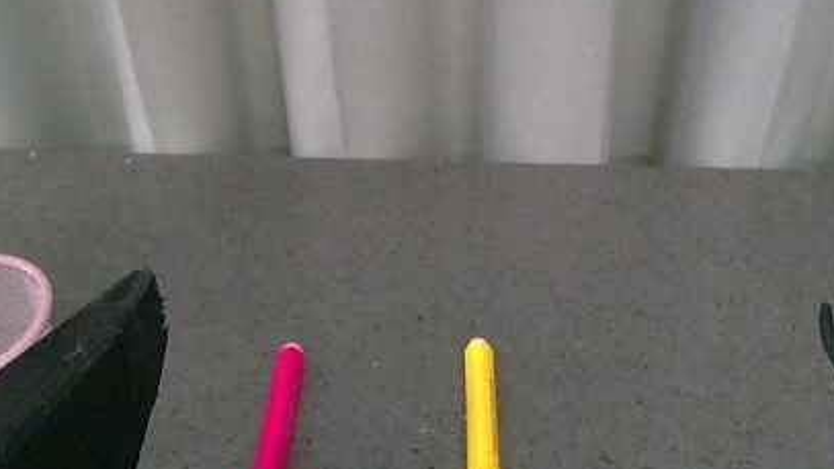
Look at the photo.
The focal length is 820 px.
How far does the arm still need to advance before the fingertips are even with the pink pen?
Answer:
23.4 cm
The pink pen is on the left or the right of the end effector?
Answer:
left
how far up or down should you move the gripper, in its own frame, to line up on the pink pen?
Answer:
down: 27.0 cm
